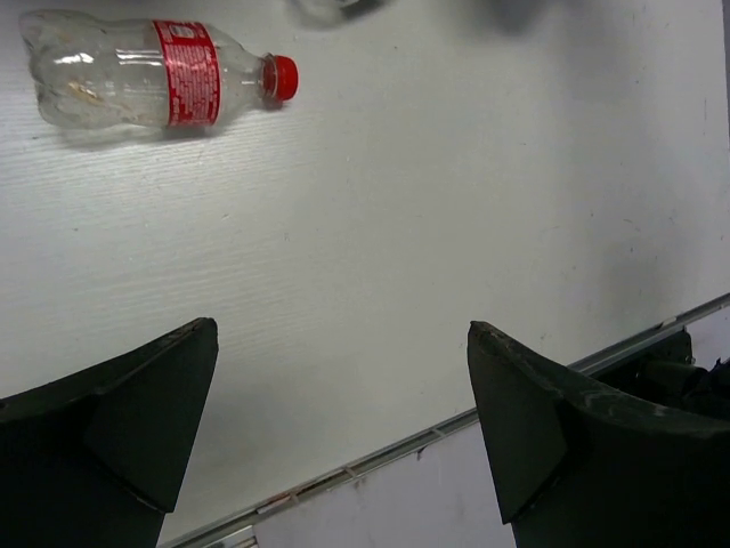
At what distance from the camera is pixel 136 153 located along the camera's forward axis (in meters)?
0.301

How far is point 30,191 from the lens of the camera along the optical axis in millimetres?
277

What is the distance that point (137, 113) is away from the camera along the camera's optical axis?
267 mm

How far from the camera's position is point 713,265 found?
24.15 inches

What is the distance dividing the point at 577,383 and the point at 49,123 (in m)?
0.327

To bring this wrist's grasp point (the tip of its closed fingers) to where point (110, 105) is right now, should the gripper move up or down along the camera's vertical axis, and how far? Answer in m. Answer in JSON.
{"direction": "up", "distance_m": 0.117}

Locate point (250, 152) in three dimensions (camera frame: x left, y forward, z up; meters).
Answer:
(0.079, 0.334, 0.094)

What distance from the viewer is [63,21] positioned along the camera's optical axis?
23.8 cm

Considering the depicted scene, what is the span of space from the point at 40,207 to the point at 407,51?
305 mm

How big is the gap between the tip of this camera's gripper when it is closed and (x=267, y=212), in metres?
0.214

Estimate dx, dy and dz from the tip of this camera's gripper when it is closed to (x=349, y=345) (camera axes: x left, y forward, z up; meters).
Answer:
(0.000, 0.231, -0.040)

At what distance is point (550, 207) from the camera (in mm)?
470

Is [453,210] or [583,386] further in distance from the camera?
[453,210]

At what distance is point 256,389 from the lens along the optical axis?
34.9 cm

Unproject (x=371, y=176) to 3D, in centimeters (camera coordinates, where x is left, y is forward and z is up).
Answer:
(-1.3, 37.8, 8.6)

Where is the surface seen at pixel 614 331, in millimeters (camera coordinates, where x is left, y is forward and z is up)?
(-308, 530, -64)

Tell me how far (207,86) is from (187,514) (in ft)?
0.993

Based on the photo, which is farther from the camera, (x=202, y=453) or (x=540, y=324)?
(x=540, y=324)

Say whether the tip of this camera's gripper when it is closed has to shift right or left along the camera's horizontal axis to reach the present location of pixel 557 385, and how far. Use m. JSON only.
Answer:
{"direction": "right", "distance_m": 0.045}

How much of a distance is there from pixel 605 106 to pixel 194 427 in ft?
1.782

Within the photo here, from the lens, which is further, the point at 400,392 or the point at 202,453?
the point at 400,392

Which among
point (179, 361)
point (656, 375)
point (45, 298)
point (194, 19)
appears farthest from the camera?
point (656, 375)

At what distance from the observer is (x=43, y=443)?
69 millimetres

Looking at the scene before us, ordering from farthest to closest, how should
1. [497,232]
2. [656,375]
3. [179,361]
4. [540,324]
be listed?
[656,375], [540,324], [497,232], [179,361]

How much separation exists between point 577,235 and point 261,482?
0.406 meters

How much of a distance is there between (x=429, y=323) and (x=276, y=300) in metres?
0.147

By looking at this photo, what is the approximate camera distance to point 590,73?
482 mm
